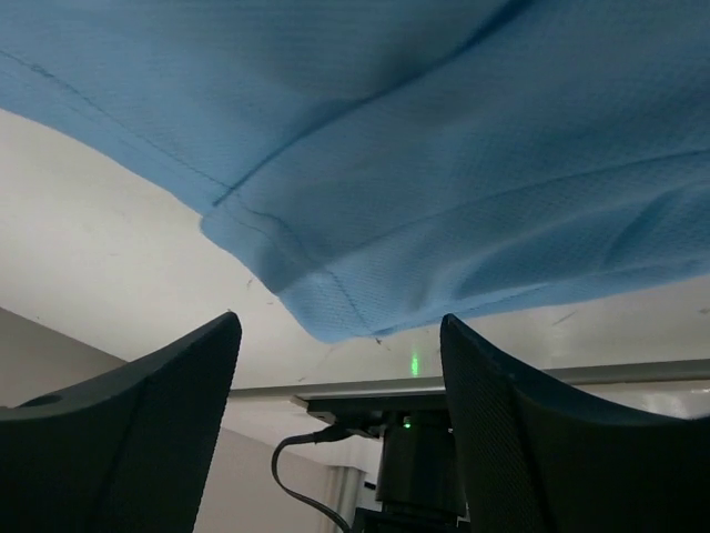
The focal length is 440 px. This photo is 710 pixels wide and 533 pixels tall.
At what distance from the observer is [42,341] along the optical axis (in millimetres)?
382

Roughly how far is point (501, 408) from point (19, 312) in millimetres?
374

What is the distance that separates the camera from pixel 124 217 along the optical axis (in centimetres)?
18.5

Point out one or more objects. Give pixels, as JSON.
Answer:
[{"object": "shorts", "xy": [334, 301]}]

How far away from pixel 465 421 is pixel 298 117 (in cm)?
9.3

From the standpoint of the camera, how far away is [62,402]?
0.237ft

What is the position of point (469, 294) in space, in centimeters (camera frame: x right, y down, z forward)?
(4.3, 0.9, 16.4)

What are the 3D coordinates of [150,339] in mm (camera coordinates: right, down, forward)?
(-150, 50, 317)

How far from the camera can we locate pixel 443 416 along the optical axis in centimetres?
29.6

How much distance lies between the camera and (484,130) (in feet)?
0.37

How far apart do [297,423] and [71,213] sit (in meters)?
0.30

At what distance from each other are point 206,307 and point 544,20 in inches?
8.48

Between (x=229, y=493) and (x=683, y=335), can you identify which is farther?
(x=229, y=493)

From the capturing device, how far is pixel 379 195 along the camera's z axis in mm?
140

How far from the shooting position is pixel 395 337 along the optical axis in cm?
23.5

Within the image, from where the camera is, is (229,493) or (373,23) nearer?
(373,23)

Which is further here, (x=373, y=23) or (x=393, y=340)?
(x=393, y=340)

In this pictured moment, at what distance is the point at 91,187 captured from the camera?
172 mm
